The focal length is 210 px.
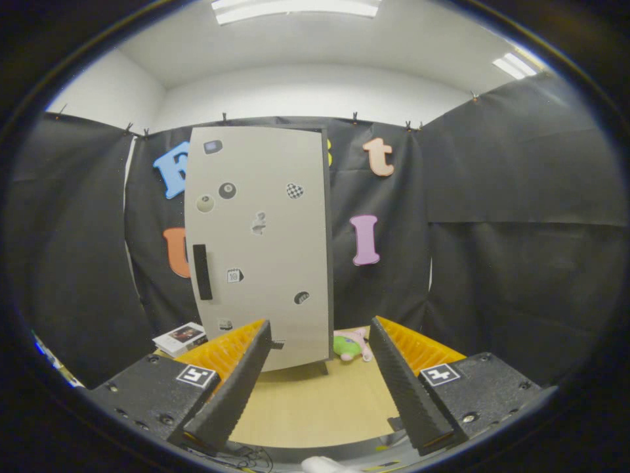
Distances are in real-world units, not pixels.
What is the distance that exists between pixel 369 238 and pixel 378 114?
88.3cm

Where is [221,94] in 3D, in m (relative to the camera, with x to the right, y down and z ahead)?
(-0.616, -1.083, 0.970)

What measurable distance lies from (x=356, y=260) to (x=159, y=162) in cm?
127.3

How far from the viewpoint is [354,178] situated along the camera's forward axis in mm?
1065

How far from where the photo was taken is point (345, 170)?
3.503ft

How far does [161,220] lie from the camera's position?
34.96 inches

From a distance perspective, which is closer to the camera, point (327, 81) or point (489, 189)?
point (489, 189)

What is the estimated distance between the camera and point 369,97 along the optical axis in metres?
1.040

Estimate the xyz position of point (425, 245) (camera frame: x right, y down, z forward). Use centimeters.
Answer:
(62.7, 5.6, 108.2)

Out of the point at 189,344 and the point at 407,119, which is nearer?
the point at 189,344

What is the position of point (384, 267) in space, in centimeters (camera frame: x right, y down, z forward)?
(38.1, 19.4, 109.8)

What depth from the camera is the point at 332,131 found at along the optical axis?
103.5 cm

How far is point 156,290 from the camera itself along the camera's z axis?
86.0 centimetres

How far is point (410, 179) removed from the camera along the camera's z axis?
42.59 inches

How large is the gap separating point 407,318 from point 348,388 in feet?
2.315

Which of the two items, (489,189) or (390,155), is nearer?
(489,189)

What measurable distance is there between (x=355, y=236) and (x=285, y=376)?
0.829m

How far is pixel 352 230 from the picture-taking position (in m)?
1.087

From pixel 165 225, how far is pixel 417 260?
4.552 feet

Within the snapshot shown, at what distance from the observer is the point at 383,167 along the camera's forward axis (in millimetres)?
1068

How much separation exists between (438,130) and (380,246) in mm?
837
